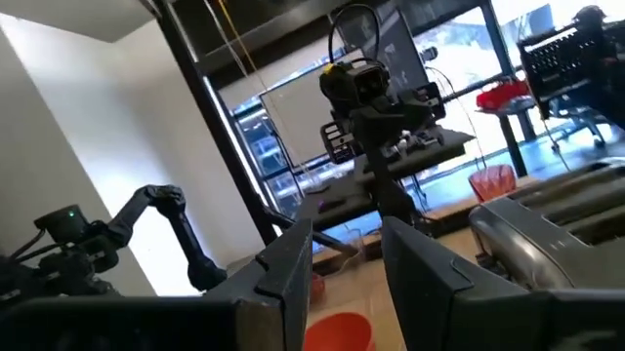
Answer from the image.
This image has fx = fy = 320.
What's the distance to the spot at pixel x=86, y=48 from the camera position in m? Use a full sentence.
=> The scene depth at the spot at pixel x=86, y=48 is 3.04 meters.
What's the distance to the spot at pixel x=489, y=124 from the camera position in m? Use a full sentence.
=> The scene depth at the spot at pixel x=489, y=124 is 3.35 meters.
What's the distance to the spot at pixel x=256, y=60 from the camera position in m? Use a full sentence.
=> The scene depth at the spot at pixel x=256, y=60 is 3.83 meters.
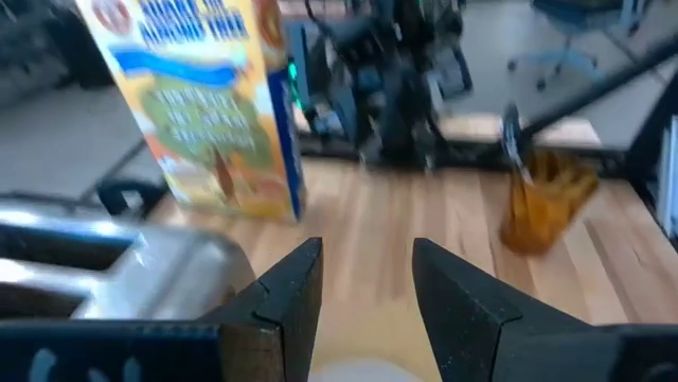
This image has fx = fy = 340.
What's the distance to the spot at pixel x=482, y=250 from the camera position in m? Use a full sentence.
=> The scene depth at the spot at pixel x=482, y=250 is 0.44 meters.
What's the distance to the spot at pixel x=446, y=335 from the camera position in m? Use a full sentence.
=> The scene depth at the spot at pixel x=446, y=335 is 0.08 meters.
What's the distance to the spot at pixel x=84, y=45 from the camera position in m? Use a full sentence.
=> The scene depth at the spot at pixel x=84, y=45 is 2.76 meters.
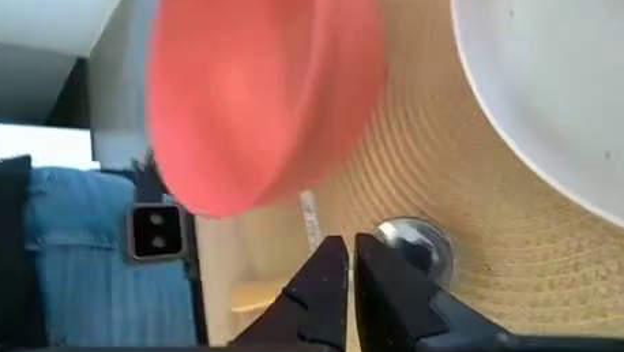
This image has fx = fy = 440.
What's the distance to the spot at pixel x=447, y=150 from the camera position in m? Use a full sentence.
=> The scene depth at the spot at pixel x=447, y=150 is 0.19 meters.
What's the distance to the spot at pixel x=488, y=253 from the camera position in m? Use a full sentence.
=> The scene depth at the spot at pixel x=488, y=253 is 0.18 meters.
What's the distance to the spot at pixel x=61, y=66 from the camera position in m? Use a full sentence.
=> The scene depth at the spot at pixel x=61, y=66 is 3.11 meters.
